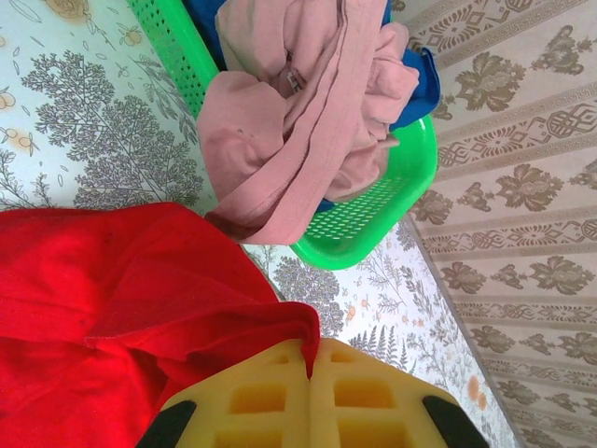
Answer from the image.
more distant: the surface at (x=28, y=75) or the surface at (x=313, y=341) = The surface at (x=28, y=75).
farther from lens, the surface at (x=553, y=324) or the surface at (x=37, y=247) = The surface at (x=553, y=324).
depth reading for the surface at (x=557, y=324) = 21.2 inches.
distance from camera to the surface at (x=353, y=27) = 11.5 inches.
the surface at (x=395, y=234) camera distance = 20.6 inches.
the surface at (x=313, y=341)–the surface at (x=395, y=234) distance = 18.0 inches.
